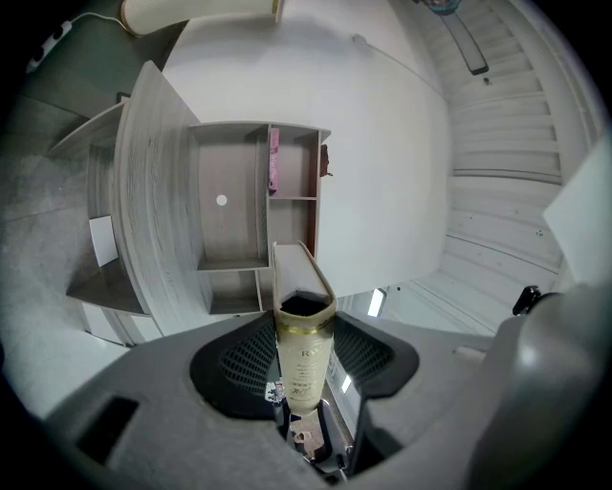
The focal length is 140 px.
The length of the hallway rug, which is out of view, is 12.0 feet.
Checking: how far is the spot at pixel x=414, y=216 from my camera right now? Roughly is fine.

1010 mm.

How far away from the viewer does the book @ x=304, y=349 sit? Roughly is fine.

97 mm.

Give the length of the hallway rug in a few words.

12.0 feet

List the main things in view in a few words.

Gripper, cream book-like object, wooden shelves, pink item, white wall

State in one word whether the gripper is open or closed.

Closed

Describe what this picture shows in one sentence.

A fisheye view from a gripper shows a cream-coloured, book-like object between dark jaws, in front of a grey wooden shelving unit against a white wall.

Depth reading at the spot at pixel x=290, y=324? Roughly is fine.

94 mm.

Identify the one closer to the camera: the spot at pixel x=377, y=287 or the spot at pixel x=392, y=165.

The spot at pixel x=392, y=165.

